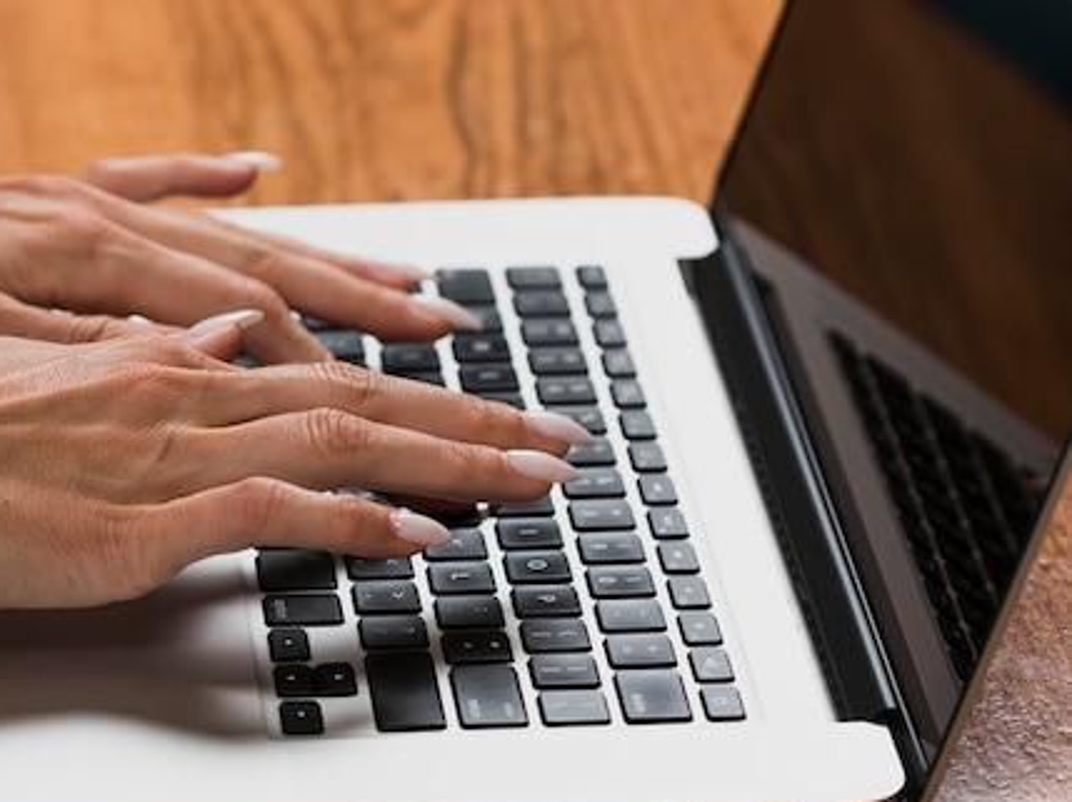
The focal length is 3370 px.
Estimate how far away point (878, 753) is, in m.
0.683
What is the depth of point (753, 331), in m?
0.793
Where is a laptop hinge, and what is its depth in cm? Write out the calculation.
Pixel: (795, 495)
Edges: (715, 216), (910, 775)
Size in the image = √((910 - 715)² + (775 - 216)²) = 592 px
True size ≈ 13.1 cm
Distance from the camera = focal length · true size / size in the image = 3370 · 13.1 / 592 = 74.6 cm
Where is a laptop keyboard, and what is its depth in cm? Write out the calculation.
Pixel: (516, 565)
Edges: (441, 725), (605, 276)
Size in the image = √((605 - 441)² + (725 - 276)²) = 478 px
True size ≈ 10.1 cm
Distance from the camera = focal length · true size / size in the image = 3370 · 10.1 / 478 = 71.2 cm
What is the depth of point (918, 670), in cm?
68.9
